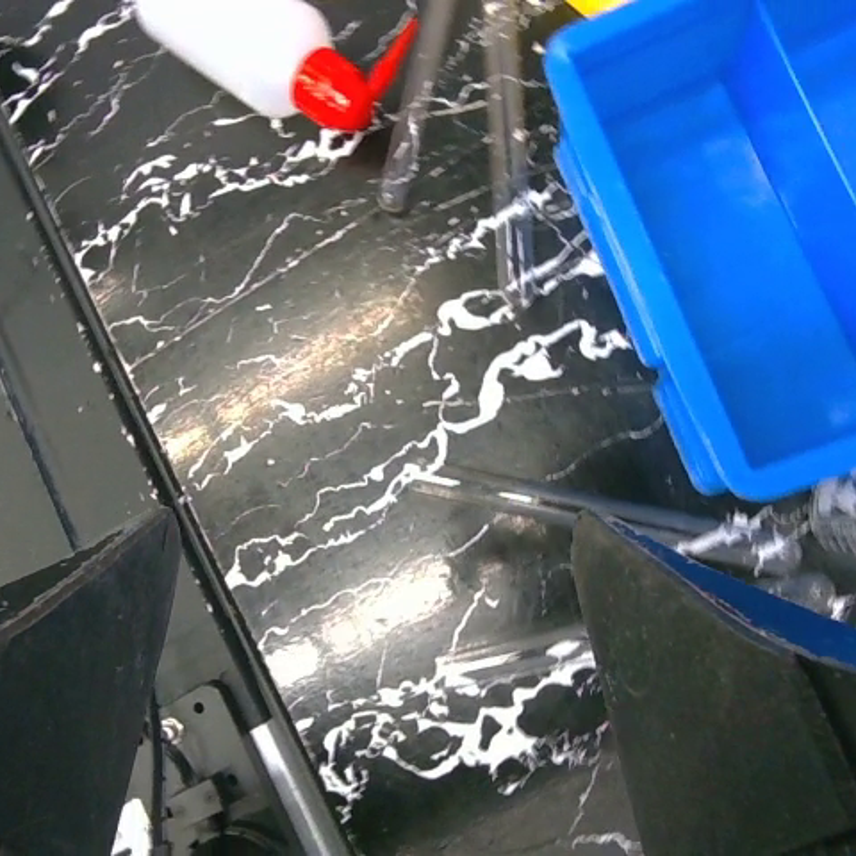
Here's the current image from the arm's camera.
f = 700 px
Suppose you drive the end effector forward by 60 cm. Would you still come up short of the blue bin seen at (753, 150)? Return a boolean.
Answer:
False
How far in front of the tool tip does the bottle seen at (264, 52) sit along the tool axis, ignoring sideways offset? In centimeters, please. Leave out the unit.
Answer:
29.4
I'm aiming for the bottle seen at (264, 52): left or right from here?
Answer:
left
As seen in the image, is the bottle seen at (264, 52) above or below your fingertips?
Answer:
Above
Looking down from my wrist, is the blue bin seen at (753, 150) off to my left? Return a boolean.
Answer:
False
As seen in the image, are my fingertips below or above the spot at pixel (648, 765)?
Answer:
Above
